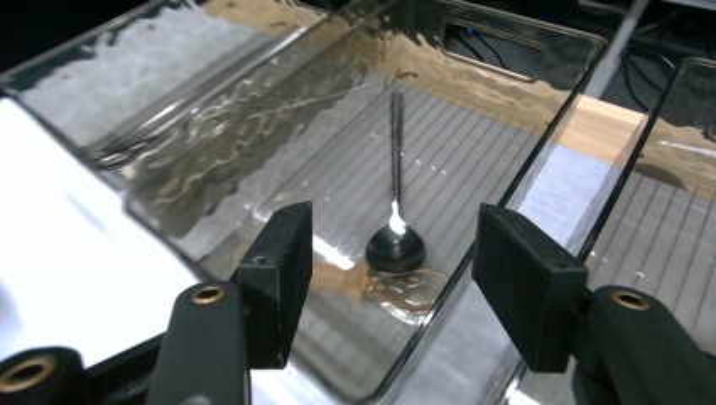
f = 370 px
### How far does point [416, 313] lie from the point of view of this shot?
about 8.3 inches

### Depth estimate for the spoon near [394, 245], please.
about 9.1 inches

### Which object, point [254, 275] or point [200, 201], has more distance to the camera?
point [200, 201]

### What depth does the camera see point [43, 88] at?
about 10.9 inches

### Could you tell me how far apart point [254, 275] and the spoon near [394, 245] really are?
about 6.5 inches

### Compared with point [629, 262], is point [629, 41] farther from the camera? Write 1 for yes and 0 for no.
1

### what depth is point [181, 314] at
about 2.4 inches

